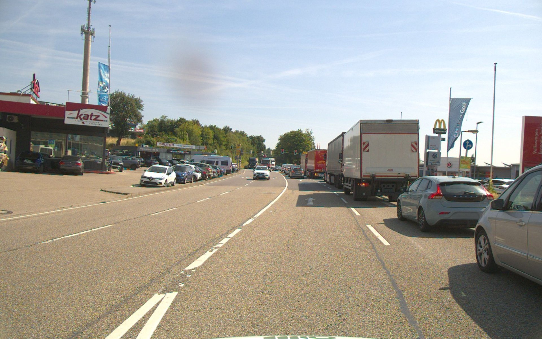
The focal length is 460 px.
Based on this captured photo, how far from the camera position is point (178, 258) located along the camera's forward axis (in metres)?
7.67

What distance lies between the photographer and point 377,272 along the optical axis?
22.8 ft

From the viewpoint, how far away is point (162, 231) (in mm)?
11009

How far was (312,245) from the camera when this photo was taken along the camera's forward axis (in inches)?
365

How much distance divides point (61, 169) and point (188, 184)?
9310 millimetres

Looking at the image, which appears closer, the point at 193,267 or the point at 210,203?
the point at 193,267

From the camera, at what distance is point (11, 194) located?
740 inches

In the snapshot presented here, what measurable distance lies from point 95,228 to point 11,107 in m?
25.1

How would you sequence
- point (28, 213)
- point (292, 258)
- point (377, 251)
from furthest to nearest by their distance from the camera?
point (28, 213)
point (377, 251)
point (292, 258)

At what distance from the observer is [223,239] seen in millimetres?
9933

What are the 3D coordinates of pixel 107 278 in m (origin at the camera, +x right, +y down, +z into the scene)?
(-2.32, 1.46, 6.29)

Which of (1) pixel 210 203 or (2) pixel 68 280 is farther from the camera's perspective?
(1) pixel 210 203

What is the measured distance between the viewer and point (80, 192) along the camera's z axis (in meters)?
22.9

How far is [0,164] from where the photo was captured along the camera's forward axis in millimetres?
29573

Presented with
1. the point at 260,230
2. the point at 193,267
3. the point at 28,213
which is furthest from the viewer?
the point at 28,213

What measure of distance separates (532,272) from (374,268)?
2.19m

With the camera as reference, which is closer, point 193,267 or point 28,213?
point 193,267

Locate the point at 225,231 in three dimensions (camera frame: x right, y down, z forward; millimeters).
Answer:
(-1240, 1511, 11216)

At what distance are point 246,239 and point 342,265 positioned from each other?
3120mm

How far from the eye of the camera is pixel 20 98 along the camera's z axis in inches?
1446

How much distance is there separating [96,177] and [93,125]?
384 cm

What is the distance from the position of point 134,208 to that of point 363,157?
9932mm

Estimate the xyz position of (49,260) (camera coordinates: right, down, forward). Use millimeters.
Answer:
(-3720, 1465, 7514)
